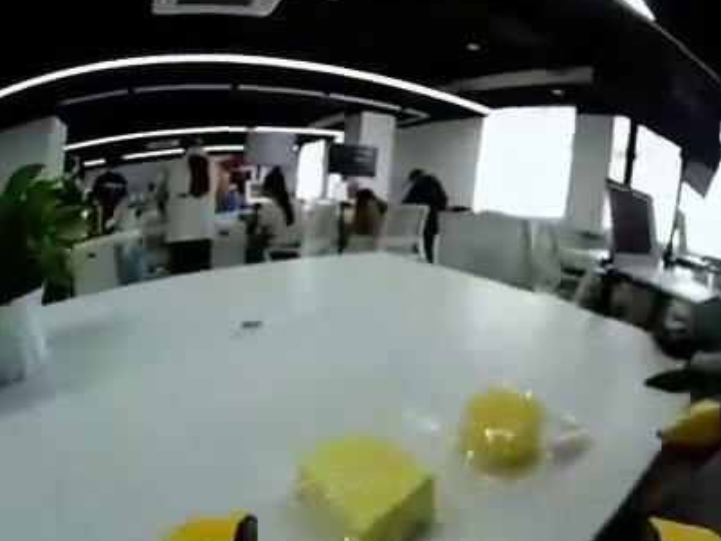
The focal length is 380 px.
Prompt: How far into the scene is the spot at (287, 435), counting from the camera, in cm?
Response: about 34.5 cm

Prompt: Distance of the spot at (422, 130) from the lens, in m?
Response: about 6.395 m

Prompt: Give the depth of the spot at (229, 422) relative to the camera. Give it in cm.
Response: about 36.2 cm

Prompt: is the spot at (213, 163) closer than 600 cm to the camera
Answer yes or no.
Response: yes

